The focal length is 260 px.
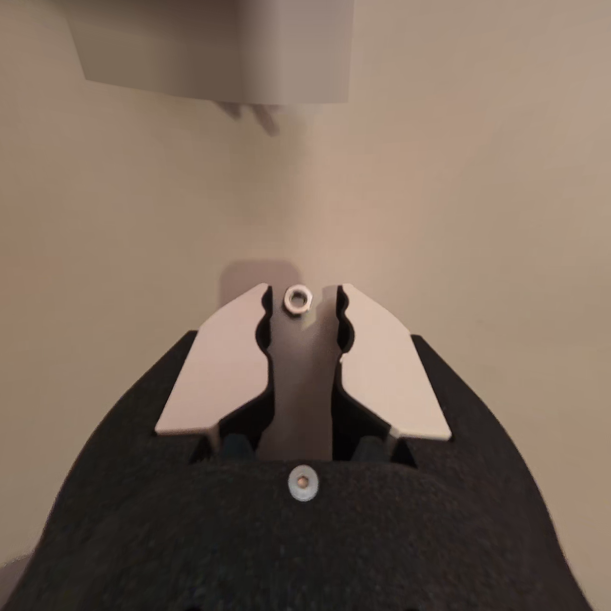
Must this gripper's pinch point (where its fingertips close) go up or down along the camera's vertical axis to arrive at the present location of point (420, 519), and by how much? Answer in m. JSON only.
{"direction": "down", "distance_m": 0.047}

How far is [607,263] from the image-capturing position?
0.171 metres

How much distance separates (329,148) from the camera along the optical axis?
0.175 meters

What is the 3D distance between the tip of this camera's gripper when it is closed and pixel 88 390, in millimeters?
134

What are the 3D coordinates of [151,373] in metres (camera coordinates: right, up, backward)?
(-0.045, -0.020, -0.076)

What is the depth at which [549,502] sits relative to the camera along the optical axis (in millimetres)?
145

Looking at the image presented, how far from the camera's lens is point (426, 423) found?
64 millimetres

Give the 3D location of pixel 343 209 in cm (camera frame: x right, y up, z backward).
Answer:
(2.5, 6.3, -16.9)

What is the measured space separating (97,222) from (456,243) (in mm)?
229

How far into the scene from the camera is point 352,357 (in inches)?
3.27

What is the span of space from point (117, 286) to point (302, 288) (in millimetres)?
111

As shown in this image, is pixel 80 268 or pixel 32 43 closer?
pixel 80 268

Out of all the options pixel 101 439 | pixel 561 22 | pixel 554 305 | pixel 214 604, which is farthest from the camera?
pixel 561 22

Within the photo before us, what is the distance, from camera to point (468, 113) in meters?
0.185

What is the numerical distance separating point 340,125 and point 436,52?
0.098 m

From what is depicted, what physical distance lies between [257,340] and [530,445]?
0.175 m

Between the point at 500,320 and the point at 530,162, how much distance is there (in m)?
0.117

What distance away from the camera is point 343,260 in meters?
0.164

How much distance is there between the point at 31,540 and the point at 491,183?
339mm

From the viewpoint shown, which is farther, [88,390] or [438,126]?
[438,126]

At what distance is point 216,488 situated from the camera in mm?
48

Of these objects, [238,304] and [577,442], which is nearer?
[238,304]

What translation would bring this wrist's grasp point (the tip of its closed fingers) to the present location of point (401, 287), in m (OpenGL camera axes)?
(0.061, 0.002, -0.019)

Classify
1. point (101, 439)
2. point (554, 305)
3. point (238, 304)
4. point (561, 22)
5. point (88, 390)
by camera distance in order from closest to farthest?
point (101, 439) → point (238, 304) → point (88, 390) → point (554, 305) → point (561, 22)

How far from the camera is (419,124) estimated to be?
18.1 cm

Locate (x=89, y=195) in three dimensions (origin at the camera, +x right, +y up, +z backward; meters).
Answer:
(-0.137, 0.069, -0.162)

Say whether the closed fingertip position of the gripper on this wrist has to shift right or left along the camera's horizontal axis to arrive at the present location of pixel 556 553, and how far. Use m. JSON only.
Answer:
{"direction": "right", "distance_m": 0.043}
